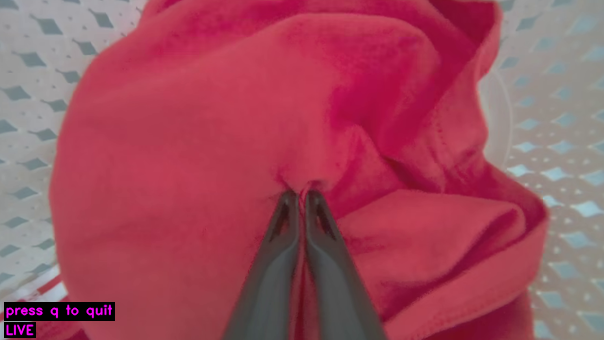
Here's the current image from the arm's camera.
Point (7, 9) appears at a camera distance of 7.7 cm.
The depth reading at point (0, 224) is 10.4 cm.
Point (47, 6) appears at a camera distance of 8.5 cm.
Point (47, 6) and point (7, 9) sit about 1.1 cm from each other.
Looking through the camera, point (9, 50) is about 8.2 cm away.
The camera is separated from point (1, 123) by 9.1 cm.
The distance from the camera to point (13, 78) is 8.7 cm.
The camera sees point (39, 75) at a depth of 9.4 cm.
